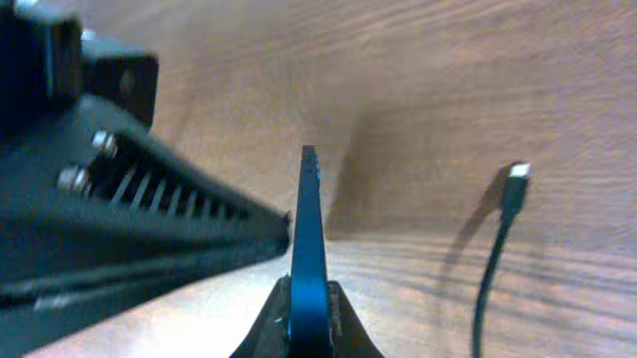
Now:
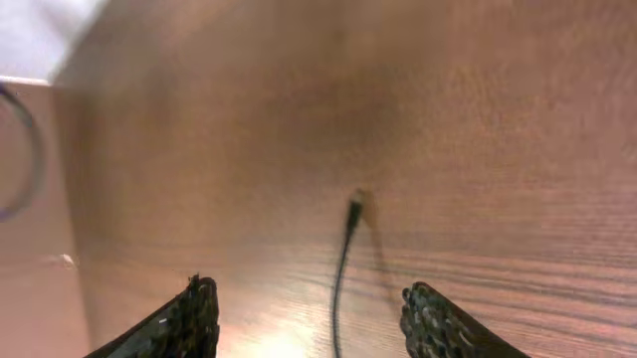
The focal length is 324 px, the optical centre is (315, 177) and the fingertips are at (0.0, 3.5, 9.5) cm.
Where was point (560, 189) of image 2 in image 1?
out of view
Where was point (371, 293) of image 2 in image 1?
[521, 311]
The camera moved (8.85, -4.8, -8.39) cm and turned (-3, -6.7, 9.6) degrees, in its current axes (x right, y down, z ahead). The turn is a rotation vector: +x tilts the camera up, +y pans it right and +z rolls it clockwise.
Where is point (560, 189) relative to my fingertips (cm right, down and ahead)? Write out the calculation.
Match in image 1: out of view, so can't triangulate
Depth by eye ≈ 15.9 cm
Right of the camera ≈ 12.2 cm
Down from the camera ≈ 0.6 cm
Offset = (right, down, depth) - fingertips = (12.2, 0.6, 15.9) - (0.0, 3.5, 9.5) = (12.2, -2.9, 6.4) cm
Between the fingers? no
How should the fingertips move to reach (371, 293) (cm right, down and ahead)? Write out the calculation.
Match in image 1: (521, 311)
Lens distortion: small
Corrected for the turn = (521, 311) rotated by (3, 6.7, -9.6) degrees = (594, 261)
Parallax in x = 594 - 371 = 223 px
Pixels from centre = 594 - 315 = 279 px
Depth = (focal length · move right - pixels from centre · move ahead) / parallax = (324 · 8.85 - 279 · (-8.39)) / 223 = (2867.4 - (-2340.81)) / 223 = 5208.21 / 223 = 23.4 cm
Right of the camera = (x - centre x) · depth / focal length = (371 - 315) · 23.4 / 324 = 4.0 cm
Down from the camera = (y - centre y) · depth / focal length = (293 - 177) · 23.4 / 324 = 8.4 cm
Offset = (right, down, depth) - fingertips = (4.0, 8.4, 23.4) - (0.0, 3.5, 9.5) = (4.0, 4.9, 13.9) cm
Between the fingers? no
